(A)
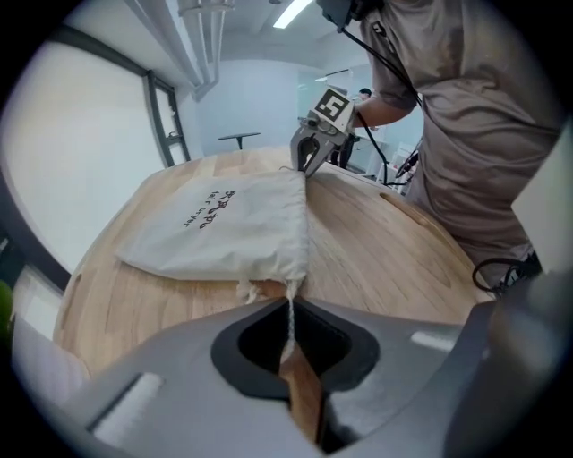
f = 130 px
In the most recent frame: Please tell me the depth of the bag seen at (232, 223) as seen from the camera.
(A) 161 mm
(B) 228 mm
(A)
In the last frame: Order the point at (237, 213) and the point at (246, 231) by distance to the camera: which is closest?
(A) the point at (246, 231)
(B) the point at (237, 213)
(A)
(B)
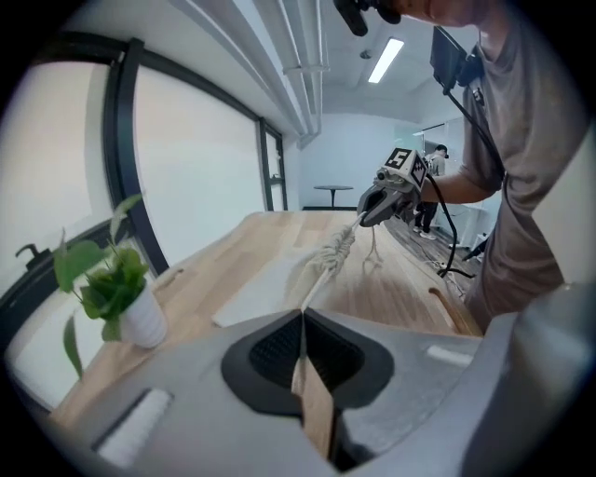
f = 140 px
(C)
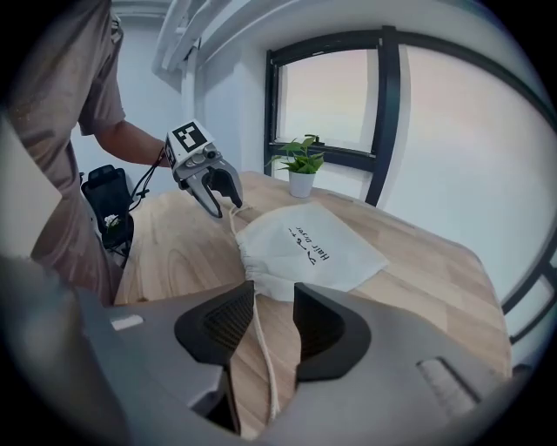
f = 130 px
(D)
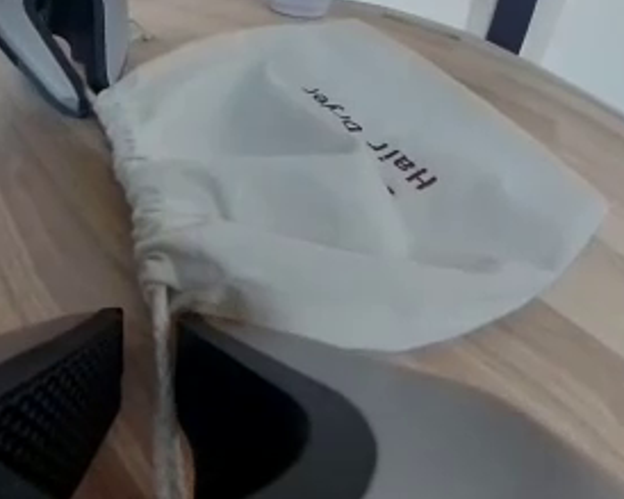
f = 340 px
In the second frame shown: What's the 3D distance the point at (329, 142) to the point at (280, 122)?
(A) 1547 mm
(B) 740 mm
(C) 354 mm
(A)
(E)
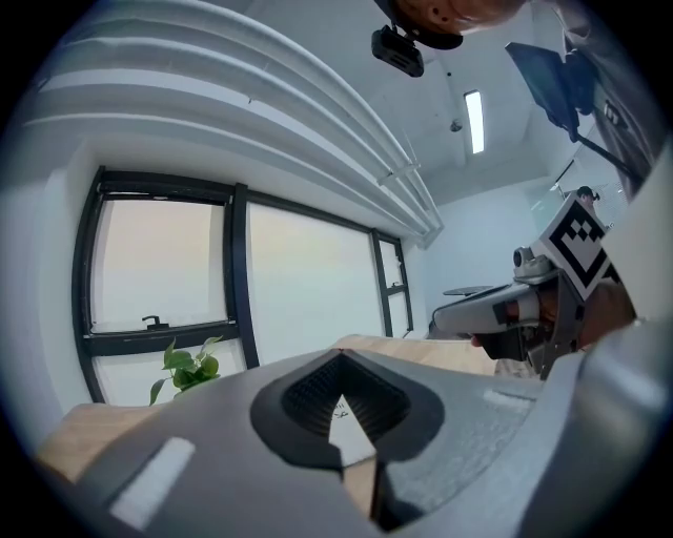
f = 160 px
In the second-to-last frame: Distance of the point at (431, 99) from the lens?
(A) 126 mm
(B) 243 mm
(B)
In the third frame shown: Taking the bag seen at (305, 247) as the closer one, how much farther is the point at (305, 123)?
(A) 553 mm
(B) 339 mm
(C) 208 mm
(A)
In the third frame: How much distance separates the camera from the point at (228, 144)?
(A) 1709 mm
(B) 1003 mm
(B)
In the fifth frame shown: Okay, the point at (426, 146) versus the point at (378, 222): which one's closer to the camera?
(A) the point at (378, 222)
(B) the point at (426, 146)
(A)
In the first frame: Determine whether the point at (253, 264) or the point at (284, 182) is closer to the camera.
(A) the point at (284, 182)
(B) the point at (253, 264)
(B)
